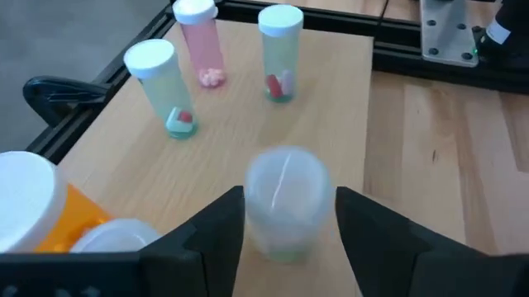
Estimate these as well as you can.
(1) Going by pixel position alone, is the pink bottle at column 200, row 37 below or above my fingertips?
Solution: above
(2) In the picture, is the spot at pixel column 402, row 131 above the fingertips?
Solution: yes
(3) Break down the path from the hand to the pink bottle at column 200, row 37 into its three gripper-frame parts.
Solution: left 2 inches / up 3 inches / forward 4 inches
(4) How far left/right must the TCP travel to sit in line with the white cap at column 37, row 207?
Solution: left 3 inches
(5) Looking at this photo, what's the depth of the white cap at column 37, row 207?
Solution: 4 inches
